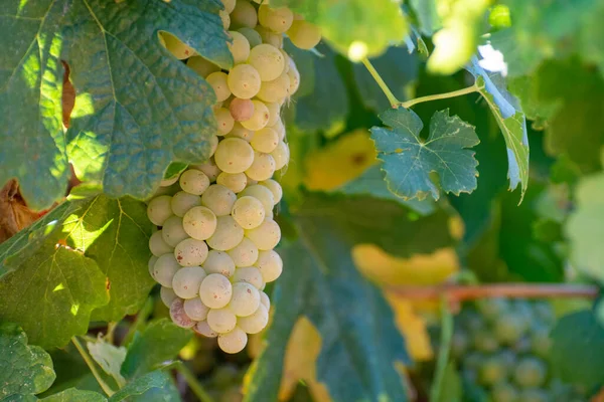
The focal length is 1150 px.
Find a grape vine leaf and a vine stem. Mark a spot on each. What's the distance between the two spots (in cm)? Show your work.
Grape vine leaf: at (506, 123), depth ≈ 41.2 cm
Vine stem: at (497, 291), depth ≈ 71.4 cm
Gap across the image ≈ 9.7 cm
Depth gap = 71.4 − 41.2 = 30.2 cm
Total distance = √(gap across the image² + depth gap²) = √(9.7² + 30.2²) = 31.7 cm
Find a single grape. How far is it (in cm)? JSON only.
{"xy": [234, 155], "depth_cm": 39.5}
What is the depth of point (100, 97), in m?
0.38
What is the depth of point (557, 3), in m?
0.33
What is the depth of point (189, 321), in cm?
39.2
